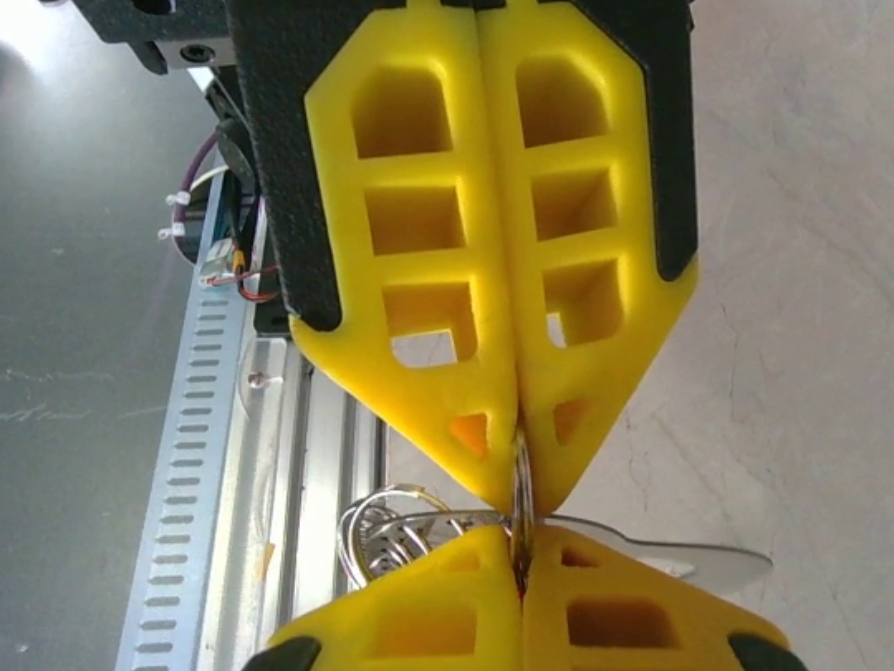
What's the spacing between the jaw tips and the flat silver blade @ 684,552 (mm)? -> 313 mm
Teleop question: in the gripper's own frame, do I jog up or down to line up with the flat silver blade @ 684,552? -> down
